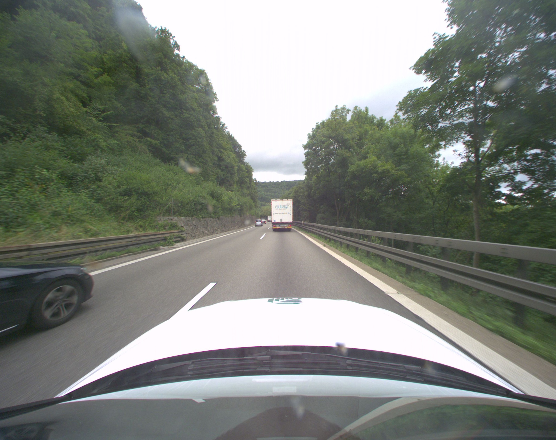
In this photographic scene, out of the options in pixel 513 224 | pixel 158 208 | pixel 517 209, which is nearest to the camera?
pixel 513 224

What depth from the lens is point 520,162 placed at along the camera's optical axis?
1023 cm

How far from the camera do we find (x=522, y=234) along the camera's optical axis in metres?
7.97

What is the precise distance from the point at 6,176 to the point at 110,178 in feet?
11.7

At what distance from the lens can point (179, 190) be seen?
635 inches

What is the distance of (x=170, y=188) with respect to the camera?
1641 cm

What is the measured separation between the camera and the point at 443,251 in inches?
177

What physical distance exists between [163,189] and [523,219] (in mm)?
21305

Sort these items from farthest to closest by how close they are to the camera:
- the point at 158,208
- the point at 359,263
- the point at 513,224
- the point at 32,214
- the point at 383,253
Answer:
the point at 158,208 → the point at 513,224 → the point at 32,214 → the point at 359,263 → the point at 383,253

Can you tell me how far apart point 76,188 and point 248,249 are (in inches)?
414

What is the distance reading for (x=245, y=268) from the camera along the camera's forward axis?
6493 millimetres

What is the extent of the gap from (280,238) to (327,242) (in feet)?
13.3

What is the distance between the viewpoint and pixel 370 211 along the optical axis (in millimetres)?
23546

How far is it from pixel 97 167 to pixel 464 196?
20.5 meters

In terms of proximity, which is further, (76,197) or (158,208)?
(158,208)

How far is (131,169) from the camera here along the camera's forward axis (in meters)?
15.0

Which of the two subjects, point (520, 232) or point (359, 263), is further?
point (520, 232)

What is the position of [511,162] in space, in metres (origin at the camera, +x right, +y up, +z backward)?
(11.64, 2.83, -10.55)

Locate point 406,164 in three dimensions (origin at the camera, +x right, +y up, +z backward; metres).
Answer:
(9.32, 4.00, -15.59)

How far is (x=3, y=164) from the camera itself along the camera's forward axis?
9391 millimetres

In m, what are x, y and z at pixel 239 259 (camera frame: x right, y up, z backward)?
(-1.64, -1.53, -8.03)

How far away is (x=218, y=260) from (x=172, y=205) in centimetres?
841

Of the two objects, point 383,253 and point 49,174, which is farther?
point 49,174
